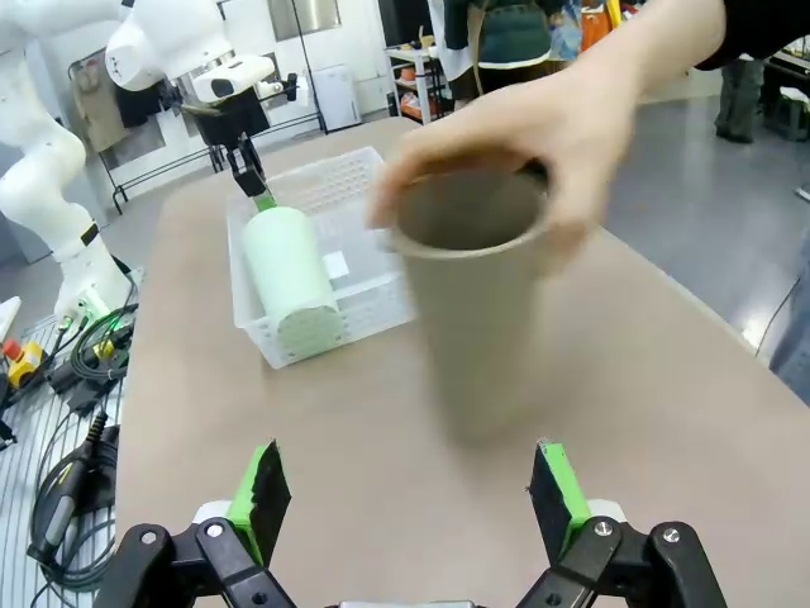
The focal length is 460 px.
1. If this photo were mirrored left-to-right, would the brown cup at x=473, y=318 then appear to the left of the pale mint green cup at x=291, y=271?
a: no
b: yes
b
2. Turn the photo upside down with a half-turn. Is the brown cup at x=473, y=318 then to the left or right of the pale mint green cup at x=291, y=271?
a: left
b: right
a
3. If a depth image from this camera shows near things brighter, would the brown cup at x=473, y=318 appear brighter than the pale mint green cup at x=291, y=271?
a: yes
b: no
a
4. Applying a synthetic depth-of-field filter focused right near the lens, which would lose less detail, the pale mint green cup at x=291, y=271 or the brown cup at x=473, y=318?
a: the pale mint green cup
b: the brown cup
b
